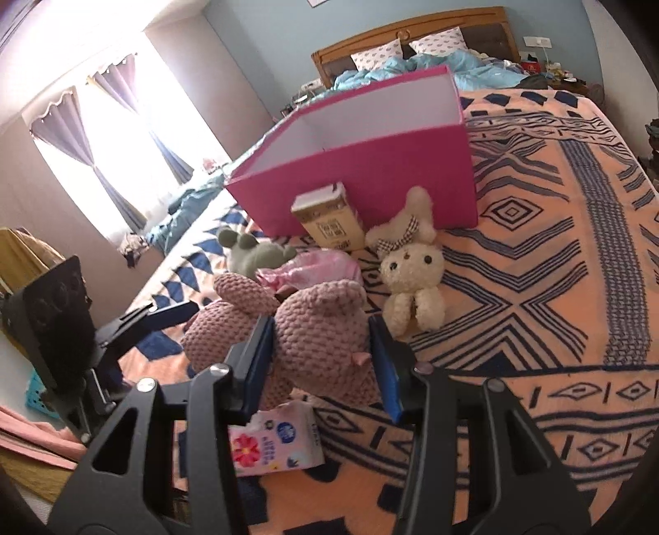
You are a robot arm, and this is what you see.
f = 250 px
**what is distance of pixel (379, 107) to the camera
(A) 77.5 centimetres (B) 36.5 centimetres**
B

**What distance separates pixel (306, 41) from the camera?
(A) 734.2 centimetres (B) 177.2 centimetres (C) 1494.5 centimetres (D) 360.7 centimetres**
B

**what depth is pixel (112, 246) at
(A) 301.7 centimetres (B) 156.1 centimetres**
B

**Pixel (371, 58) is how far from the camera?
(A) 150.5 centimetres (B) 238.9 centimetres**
A

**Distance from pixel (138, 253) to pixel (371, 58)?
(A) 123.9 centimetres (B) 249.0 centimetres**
B

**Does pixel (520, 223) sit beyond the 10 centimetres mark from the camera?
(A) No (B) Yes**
B

